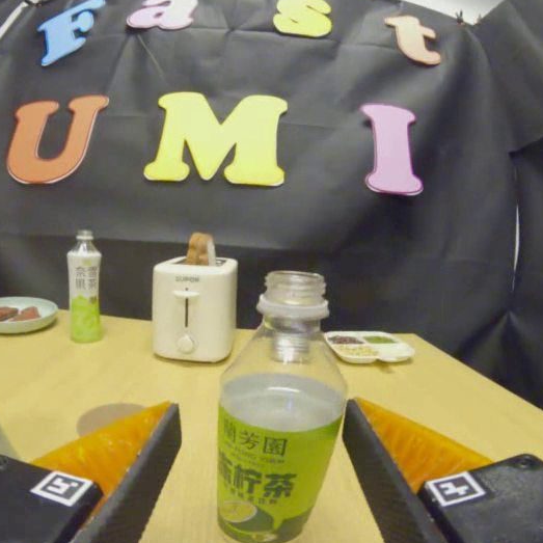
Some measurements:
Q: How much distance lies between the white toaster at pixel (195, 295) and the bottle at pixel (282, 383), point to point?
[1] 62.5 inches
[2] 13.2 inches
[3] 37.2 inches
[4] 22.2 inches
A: 2
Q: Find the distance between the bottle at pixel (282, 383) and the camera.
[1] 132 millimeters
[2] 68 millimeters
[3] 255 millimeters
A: 1
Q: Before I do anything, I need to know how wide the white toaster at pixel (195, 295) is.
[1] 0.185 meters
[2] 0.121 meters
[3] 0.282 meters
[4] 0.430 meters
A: 2
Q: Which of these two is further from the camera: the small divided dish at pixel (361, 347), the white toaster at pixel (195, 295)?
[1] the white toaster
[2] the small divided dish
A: 2
